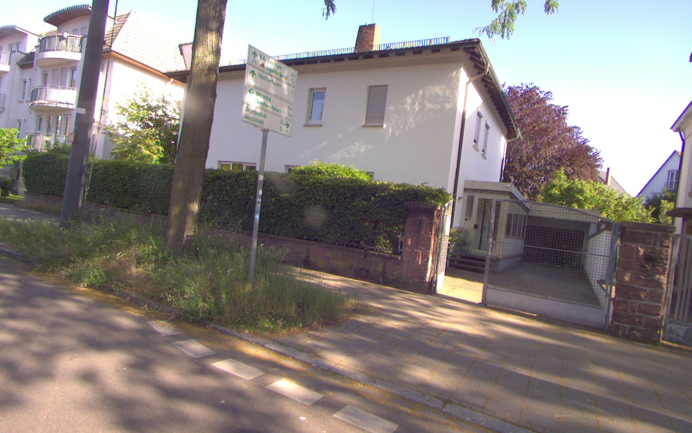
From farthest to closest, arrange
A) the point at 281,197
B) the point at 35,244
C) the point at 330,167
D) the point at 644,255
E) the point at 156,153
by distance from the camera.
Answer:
the point at 156,153
the point at 330,167
the point at 281,197
the point at 35,244
the point at 644,255

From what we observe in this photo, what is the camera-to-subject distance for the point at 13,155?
23510mm

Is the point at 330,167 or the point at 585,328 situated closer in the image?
the point at 585,328

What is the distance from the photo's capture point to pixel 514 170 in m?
47.6

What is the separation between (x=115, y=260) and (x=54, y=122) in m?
24.4

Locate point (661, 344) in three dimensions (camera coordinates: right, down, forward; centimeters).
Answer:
(495, 193, 591)

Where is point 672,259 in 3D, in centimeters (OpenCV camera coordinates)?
(516, 65, 595)

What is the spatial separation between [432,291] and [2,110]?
34.3m

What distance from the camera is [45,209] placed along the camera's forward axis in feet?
52.4

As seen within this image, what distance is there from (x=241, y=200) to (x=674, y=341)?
9334 millimetres

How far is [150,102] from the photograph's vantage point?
2233cm

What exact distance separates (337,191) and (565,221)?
17.2m

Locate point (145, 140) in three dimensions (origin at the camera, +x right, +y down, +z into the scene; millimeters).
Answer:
(-9792, -3575, 19510)

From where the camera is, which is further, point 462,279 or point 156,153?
point 156,153

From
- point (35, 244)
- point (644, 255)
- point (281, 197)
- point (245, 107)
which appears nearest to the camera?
point (245, 107)

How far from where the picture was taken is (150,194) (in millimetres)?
12432

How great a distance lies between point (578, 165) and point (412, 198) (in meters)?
42.0

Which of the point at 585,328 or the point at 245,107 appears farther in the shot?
the point at 585,328

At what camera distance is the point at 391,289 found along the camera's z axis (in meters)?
8.00

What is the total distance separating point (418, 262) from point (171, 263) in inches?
179

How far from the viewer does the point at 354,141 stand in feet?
48.1

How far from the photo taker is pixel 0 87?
29068 mm

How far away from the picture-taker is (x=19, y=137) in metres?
28.1
